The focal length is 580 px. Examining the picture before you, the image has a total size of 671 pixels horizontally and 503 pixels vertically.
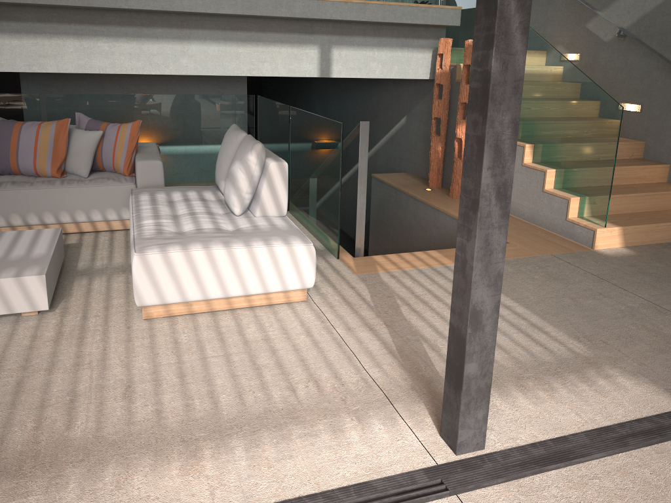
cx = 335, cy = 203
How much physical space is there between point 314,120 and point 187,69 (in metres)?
1.85

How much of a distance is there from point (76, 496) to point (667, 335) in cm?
293

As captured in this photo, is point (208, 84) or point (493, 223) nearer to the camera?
point (493, 223)

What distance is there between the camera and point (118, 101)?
5.98 meters

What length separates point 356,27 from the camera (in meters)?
6.12

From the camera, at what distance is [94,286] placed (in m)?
3.56

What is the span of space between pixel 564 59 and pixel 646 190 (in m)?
1.40

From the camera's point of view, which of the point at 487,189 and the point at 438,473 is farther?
the point at 438,473

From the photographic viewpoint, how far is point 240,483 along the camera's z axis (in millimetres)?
1967

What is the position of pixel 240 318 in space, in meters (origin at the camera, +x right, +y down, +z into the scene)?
(-0.53, 0.64, 3.19)

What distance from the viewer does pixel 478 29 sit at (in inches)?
72.8

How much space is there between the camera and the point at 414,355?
112 inches

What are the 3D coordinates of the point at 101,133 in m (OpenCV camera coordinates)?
(-1.93, -0.57, 4.80)

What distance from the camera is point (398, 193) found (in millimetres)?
6602

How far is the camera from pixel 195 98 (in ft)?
20.5

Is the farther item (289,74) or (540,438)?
(289,74)

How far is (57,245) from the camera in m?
3.64

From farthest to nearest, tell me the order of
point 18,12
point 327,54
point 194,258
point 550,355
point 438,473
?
point 327,54, point 18,12, point 194,258, point 550,355, point 438,473

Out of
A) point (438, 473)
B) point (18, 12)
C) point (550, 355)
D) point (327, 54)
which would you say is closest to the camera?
point (438, 473)

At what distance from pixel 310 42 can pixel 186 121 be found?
1.59 m

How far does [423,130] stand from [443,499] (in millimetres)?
5525

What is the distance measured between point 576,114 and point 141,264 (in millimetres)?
3634

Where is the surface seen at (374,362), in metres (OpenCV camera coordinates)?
(0.19, 0.76, 2.77)
